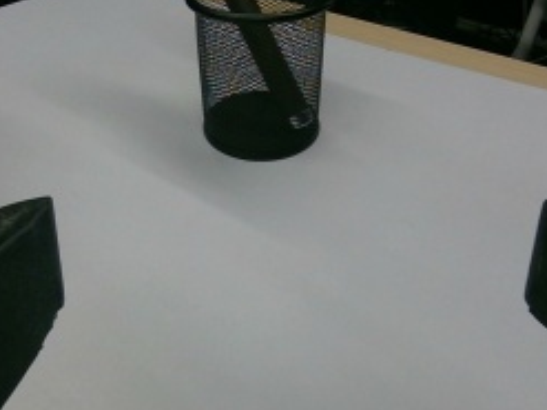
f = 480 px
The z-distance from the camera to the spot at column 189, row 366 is 209 mm.
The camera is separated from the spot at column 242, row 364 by 210 mm.
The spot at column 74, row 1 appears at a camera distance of 531 mm.
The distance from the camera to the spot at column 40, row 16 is 498 mm.
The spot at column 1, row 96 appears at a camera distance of 374 mm.
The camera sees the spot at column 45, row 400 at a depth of 196 mm.
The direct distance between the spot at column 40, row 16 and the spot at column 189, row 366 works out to 452 mm.
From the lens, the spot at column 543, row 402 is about 201 mm away.
